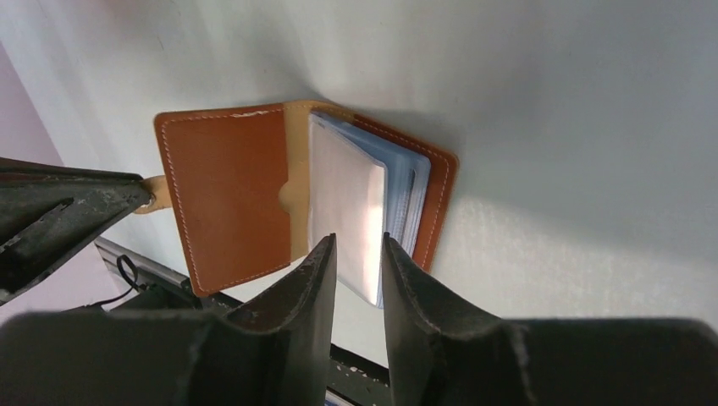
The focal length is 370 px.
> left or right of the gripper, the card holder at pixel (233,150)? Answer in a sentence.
In this image, the card holder at pixel (233,150) sits on the gripper's left.
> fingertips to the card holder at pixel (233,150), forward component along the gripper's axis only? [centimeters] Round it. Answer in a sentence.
Moving straight along its axis, the tool tip reaches the level of the card holder at pixel (233,150) after 5 cm.
